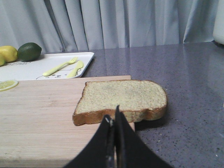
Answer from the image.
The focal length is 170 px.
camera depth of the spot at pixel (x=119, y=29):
73.9 centimeters
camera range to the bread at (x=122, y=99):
26.4 centimeters
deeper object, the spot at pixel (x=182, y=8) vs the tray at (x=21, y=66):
The spot at pixel (x=182, y=8)
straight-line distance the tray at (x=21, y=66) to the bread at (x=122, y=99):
46.3 centimeters
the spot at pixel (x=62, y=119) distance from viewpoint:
26.2 centimeters
